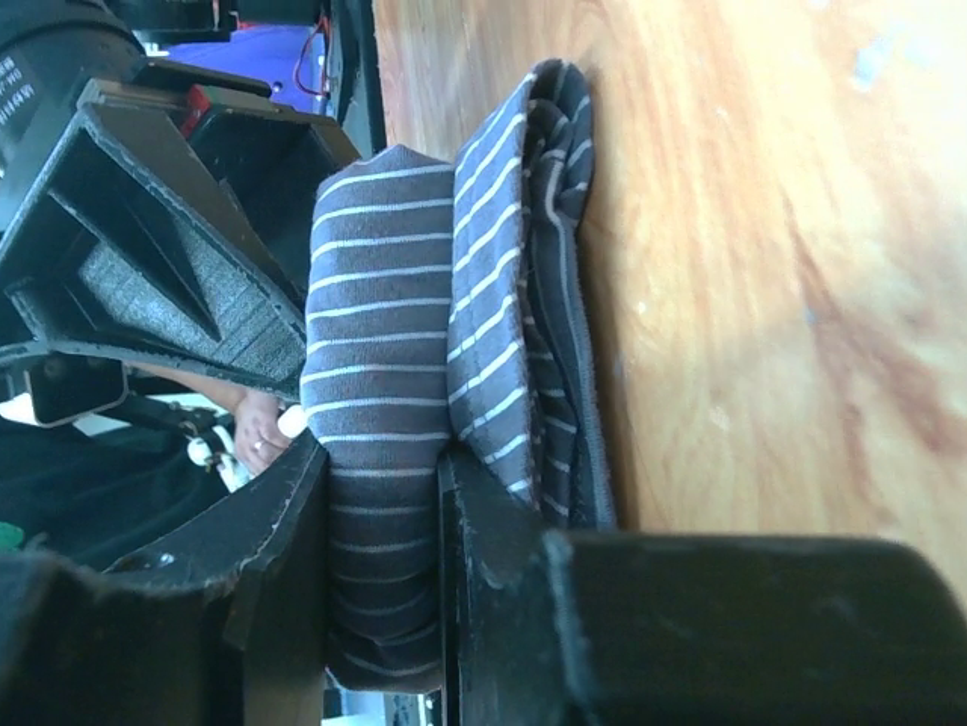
Is the striped cloth at pixel <446, 318> inside 4 inches of the manipulator's finger tips? (Y/N) Y.
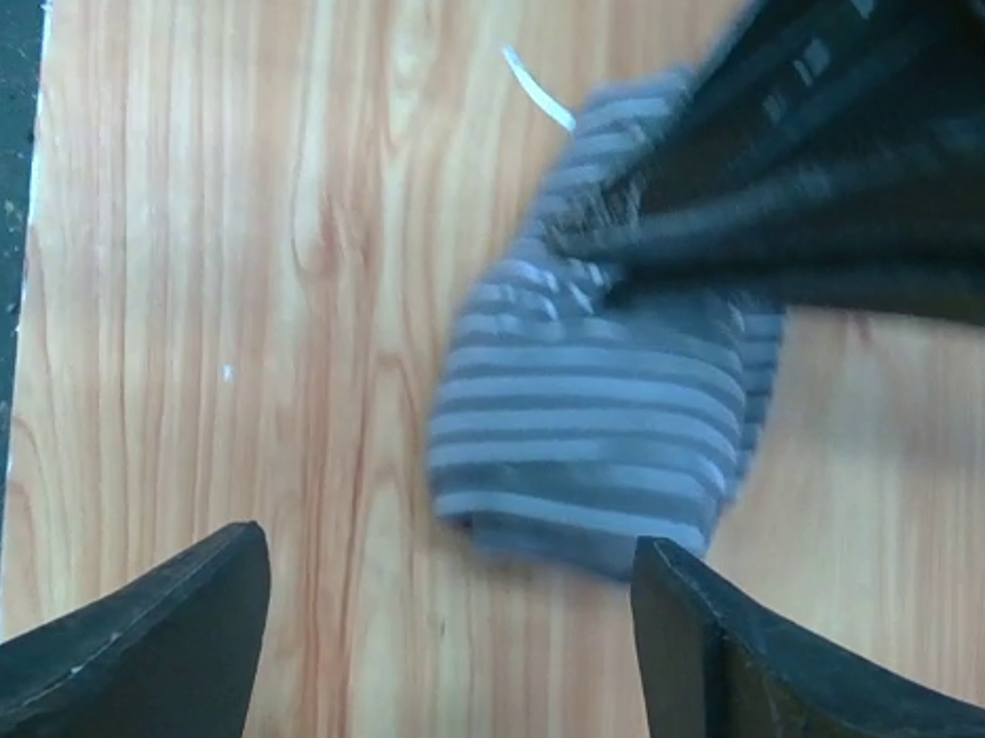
Is the striped cloth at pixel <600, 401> inside 3 inches of the manipulator's finger tips? (Y/N) Y.
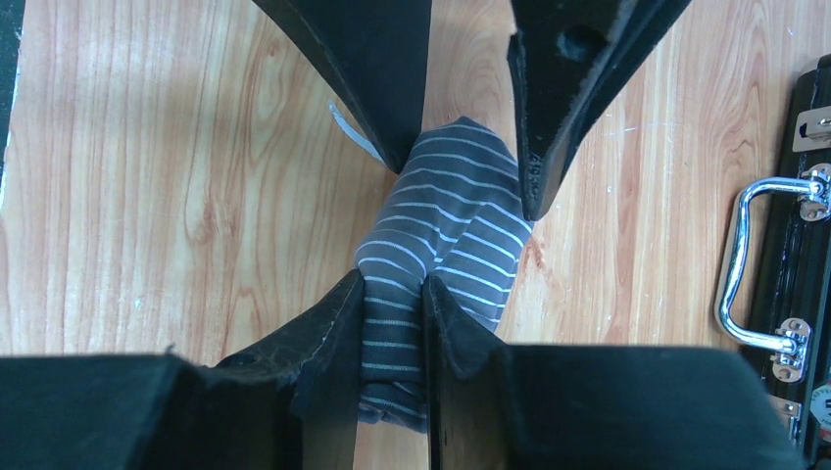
Is the striped cloth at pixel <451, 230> inside 2 inches of the manipulator's finger tips? (Y/N) Y.
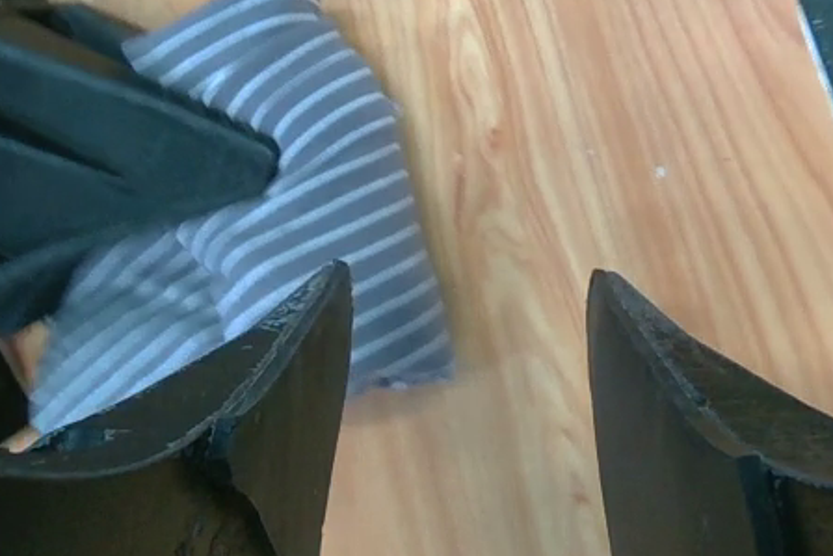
Is the striped cloth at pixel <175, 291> inside 1.9 inches of the manipulator's finger tips? (Y/N) N.
